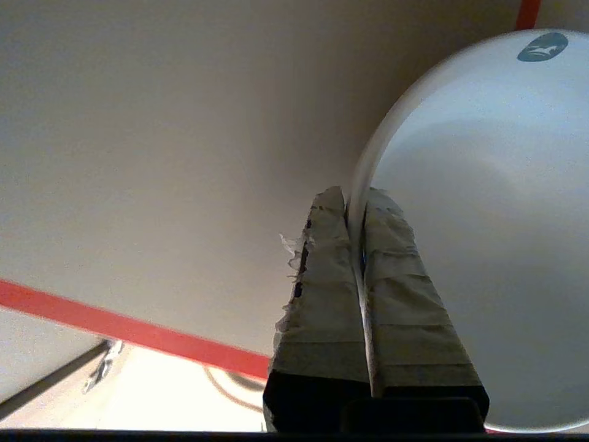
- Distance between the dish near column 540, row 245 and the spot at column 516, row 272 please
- The dish near column 540, row 245 and the spot at column 516, row 272 sit about 0.6 inches from each other.
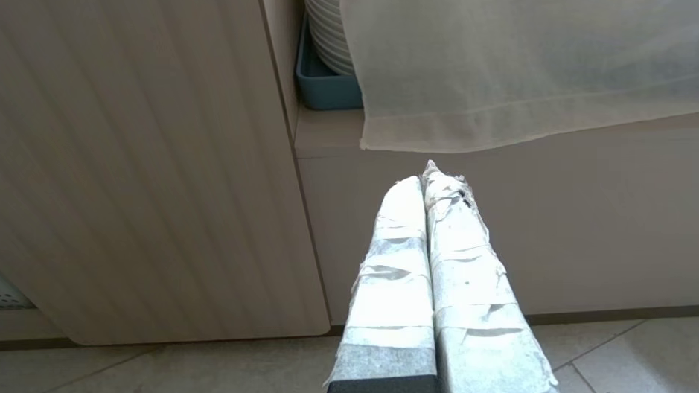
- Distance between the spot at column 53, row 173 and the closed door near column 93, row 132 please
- The spot at column 53, row 173 and the closed door near column 93, row 132 sit about 3.2 inches from each other.
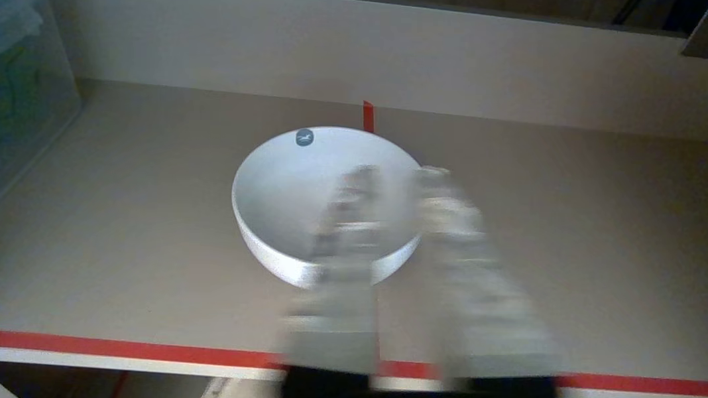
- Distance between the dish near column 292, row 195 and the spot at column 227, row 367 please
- The dish near column 292, row 195 and the spot at column 227, row 367 sit about 4.3 inches from each other.
